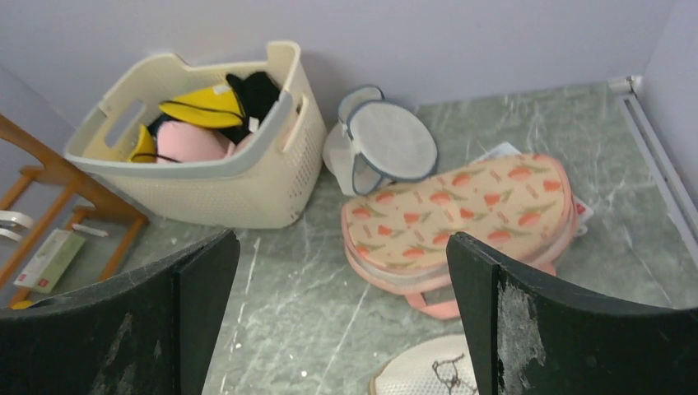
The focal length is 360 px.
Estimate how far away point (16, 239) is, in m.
0.513
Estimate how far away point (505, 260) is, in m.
0.106
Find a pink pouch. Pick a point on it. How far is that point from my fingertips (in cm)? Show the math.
Where the fingertips would meet: at (341, 240), depth ≈ 14.9 cm
Pink pouch: at (462, 215), depth ≈ 51.6 cm
Forward = object depth − fingertip depth = 51.6 − 14.9 = 36.7 cm
Right of the fingertips ≈ 16.0 cm
Down from the fingertips ≈ 0.9 cm
Straight-line distance = √(forward² + right² + down²) = √(36.7² + 16.0² + 0.9²) = 40.0 cm
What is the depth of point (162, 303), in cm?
9.3
